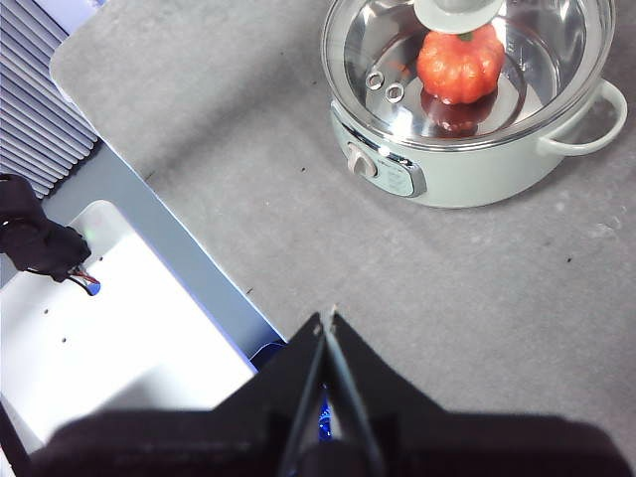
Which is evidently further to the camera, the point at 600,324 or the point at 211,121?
the point at 211,121

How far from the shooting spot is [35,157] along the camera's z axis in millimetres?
1551

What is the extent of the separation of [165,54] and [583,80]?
0.557m

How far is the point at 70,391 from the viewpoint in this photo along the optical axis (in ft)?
1.688

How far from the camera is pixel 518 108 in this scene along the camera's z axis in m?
0.471

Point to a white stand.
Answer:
[130, 339]

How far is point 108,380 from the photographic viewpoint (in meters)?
0.508

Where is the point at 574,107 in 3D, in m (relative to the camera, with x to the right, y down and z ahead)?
(0.191, -0.099, 0.346)

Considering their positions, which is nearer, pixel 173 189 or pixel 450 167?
pixel 450 167

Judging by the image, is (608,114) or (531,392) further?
(608,114)

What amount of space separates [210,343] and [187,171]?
226 mm

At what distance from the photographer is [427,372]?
16.94 inches

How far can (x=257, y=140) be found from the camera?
0.570m

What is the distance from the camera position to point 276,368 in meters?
0.094

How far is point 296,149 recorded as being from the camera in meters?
0.552

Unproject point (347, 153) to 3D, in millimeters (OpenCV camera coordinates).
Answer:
(21, -82, 437)

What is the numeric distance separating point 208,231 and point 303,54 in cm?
26.8

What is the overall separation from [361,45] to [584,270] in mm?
310
